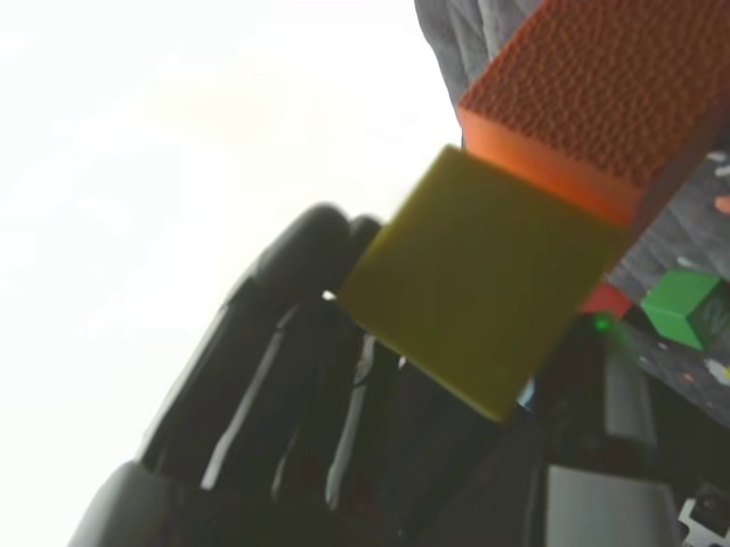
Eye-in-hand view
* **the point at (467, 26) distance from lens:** 13.1 centimetres
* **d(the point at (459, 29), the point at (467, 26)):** 0.4 centimetres
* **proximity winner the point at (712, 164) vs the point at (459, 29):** the point at (712, 164)
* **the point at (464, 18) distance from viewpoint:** 12.9 centimetres
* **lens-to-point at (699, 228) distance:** 13.7 centimetres
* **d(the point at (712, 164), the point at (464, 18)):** 9.0 centimetres
